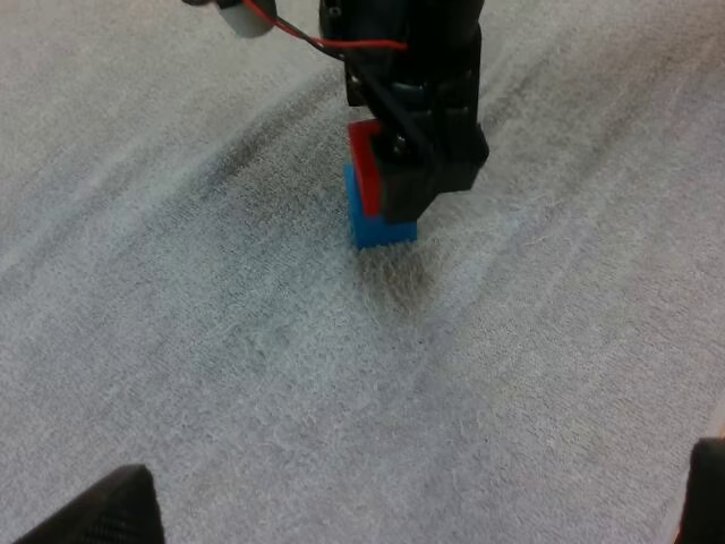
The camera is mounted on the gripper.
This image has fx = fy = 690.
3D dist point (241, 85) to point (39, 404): 9.4 inches
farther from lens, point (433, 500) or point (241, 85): point (241, 85)
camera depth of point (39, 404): 15.3 inches
